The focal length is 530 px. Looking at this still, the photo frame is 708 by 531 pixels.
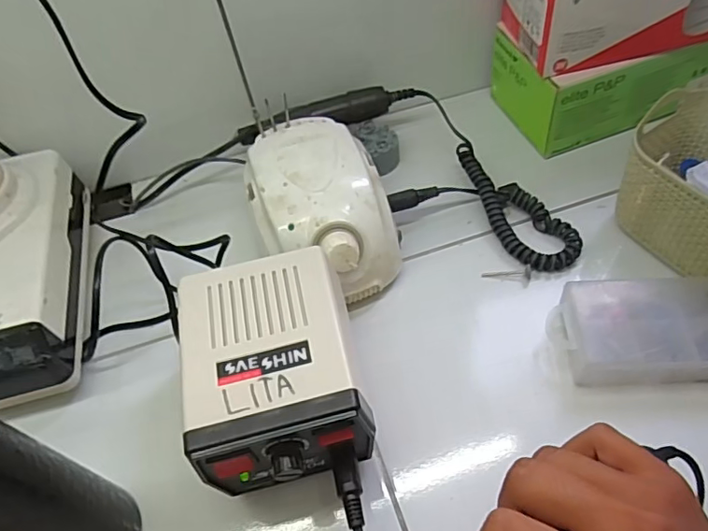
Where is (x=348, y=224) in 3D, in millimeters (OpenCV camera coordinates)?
(-2, -28, 393)

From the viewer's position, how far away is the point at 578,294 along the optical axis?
0.370 m

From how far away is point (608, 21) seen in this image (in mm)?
422

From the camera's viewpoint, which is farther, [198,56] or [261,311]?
[198,56]

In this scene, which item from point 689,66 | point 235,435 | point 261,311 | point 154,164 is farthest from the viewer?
point 154,164

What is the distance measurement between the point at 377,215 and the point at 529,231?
0.464ft

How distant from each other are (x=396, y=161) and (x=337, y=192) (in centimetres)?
14.7

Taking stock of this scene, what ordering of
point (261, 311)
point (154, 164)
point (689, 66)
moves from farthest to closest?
point (154, 164) → point (689, 66) → point (261, 311)

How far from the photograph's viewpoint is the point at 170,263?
39.6cm

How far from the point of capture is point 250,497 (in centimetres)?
33.8

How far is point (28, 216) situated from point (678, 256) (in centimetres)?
49.9

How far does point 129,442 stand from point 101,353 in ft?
0.242

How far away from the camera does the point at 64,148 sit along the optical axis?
0.510 meters

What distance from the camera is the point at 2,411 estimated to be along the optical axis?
0.369 m

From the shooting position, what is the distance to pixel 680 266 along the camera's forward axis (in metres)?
0.392

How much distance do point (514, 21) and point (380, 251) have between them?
0.820 feet

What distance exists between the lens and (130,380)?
16.87 inches

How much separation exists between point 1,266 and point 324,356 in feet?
0.849

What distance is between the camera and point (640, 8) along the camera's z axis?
1.369 ft

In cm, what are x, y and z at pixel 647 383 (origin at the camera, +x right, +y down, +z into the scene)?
(20.6, 8.3, 34.2)

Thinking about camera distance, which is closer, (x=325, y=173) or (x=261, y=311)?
(x=261, y=311)

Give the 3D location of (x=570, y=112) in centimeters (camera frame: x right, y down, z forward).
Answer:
(19.4, -13.3, 46.9)

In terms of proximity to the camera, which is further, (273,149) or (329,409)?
(273,149)
